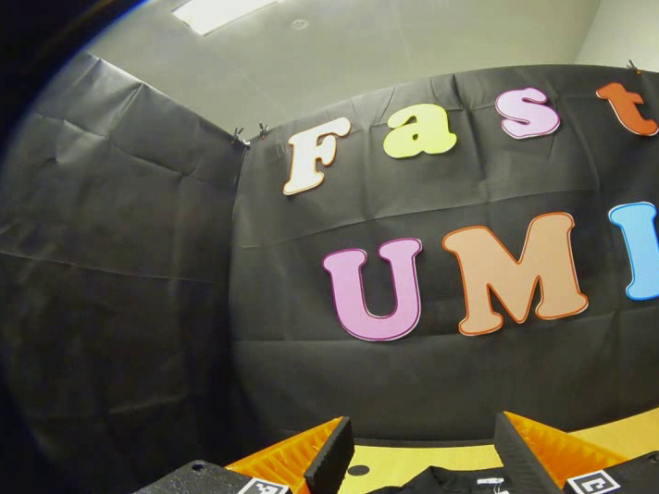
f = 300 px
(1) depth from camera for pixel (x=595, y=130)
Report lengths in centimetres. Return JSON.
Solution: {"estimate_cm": 51.5}
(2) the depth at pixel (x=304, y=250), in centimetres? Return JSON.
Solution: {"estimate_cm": 91.6}
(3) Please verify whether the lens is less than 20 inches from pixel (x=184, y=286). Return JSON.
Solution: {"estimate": false}
